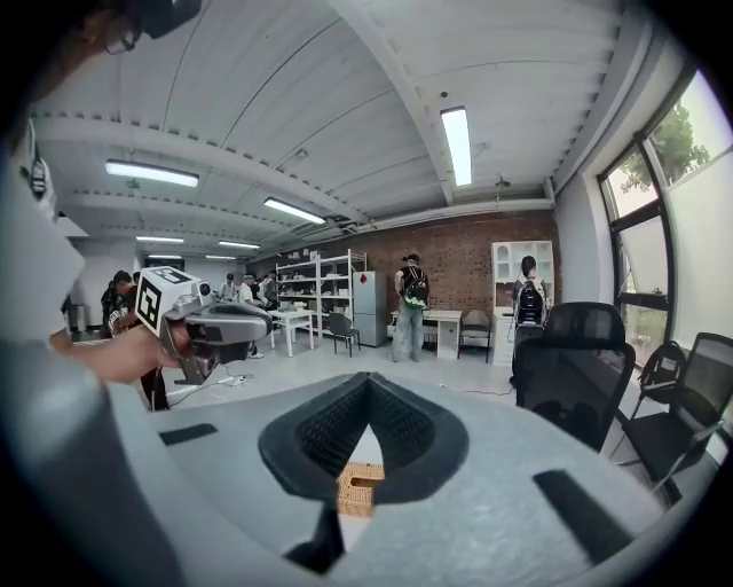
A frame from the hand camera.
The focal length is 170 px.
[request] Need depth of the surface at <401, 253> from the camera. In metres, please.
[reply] 3.674 m
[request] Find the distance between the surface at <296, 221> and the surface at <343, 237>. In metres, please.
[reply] 1.340 m
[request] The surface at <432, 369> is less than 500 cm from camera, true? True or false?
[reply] true
